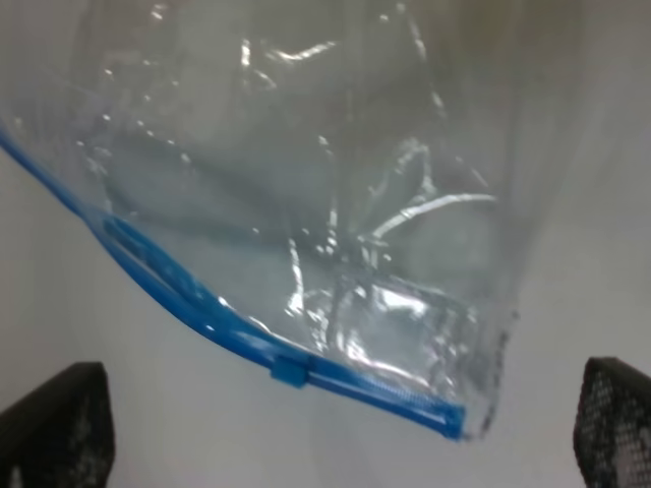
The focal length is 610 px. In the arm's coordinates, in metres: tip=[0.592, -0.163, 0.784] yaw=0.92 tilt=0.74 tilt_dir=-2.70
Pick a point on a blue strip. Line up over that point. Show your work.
Blue strip: at (347, 383)
Spot straight below the gripper: (499, 338)
Offset right in the image ≈ -0.054 m
Offset up in the image ≈ -0.023 m
Image right, in the arm's axes = (cos(yaw), sin(yaw)) = (cos(0.92), sin(0.92)) = (0.606, 0.796)
Image up, in the arm's axes = (-sin(yaw), cos(yaw)) = (-0.796, 0.606)
Move = offset right · image right + offset up · image up = -0.054 · (0.606, 0.796) + (-0.023) · (-0.796, 0.606) = (-0.014, -0.057) m
Goal = tip + move = (0.592, -0.163) + (-0.014, -0.057) = (0.578, -0.220) m
Length of the move = √((-0.014)² + (-0.057)²) = 0.059 m
Lined up already (within 0.02 m)? 0.059 ≥ 0.02, so no
